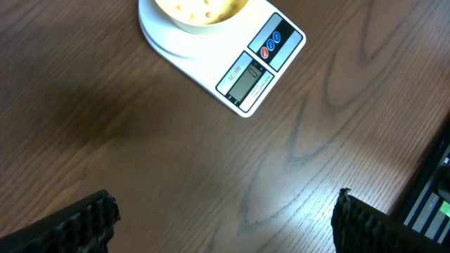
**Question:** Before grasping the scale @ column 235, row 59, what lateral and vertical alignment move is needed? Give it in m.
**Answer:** Right by 0.011 m, then up by 0.018 m

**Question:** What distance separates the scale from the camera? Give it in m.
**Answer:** ~0.307 m

